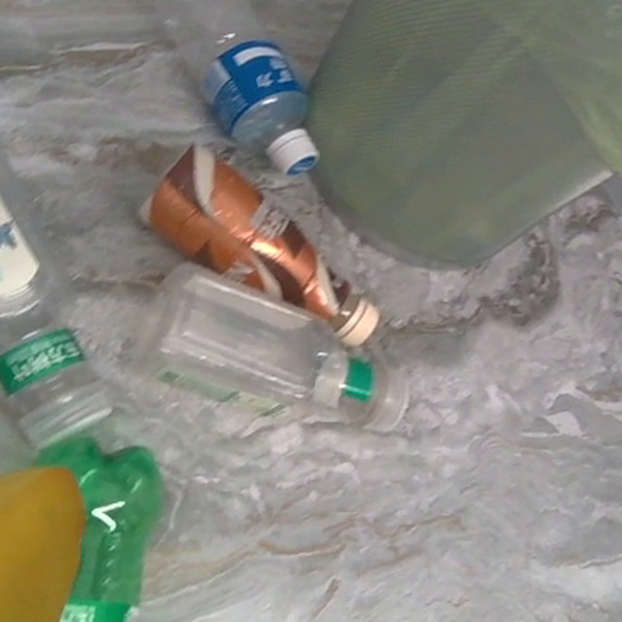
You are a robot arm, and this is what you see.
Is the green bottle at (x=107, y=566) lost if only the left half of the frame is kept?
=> no
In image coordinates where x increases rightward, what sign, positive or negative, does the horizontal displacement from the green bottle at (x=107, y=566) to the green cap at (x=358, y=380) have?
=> positive
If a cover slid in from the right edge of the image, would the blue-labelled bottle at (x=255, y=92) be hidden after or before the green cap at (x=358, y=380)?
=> after
